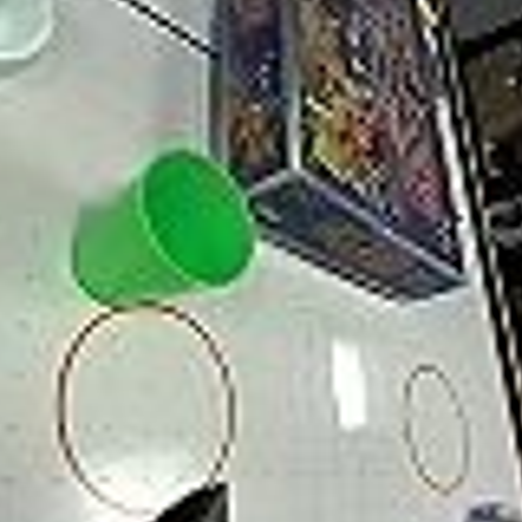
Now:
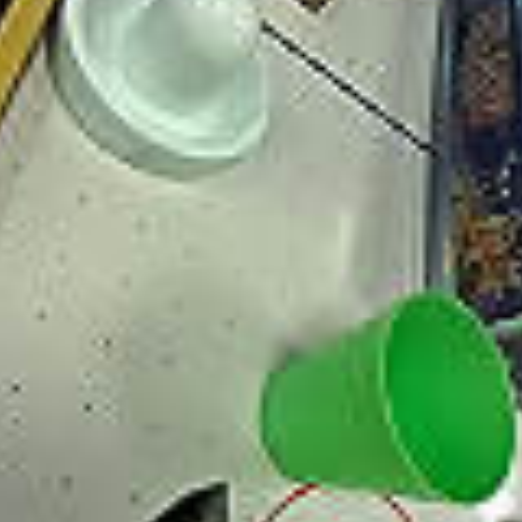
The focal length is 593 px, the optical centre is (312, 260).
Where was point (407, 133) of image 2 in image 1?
[190, 39]
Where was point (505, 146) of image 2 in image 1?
[263, 46]
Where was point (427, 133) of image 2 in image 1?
[208, 38]
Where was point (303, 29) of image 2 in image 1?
out of view
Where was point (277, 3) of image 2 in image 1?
out of view
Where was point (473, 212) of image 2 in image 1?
[242, 101]
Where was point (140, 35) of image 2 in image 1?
out of view
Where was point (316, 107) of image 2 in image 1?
[101, 17]
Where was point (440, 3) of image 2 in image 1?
out of view
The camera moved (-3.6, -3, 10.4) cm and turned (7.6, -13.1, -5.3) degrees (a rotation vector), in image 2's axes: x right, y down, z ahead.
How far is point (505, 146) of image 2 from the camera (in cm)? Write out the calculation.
Match in image 1: (263, 46)
Lens distortion: small
Without the rotation = (263, 46) rotated by (-7.6, 13.1, 5.3) degrees = (415, 132)
Disparity in x = 415 - 505 = -90 px
Pixels from centre = 415 - 312 = 103 px
Depth = (focal length * move right - pixels from centre * move ahead) / disparity = (593 * (-3.6) - 103 * 10.4) / (-90) = (-2134.8 - 1071.2) / (-90) = -3206 / (-90) = 35.6 cm
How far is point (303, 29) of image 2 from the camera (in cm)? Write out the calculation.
Match in image 1: out of view, so can't triangulate
Depth ~ 36.7 cm
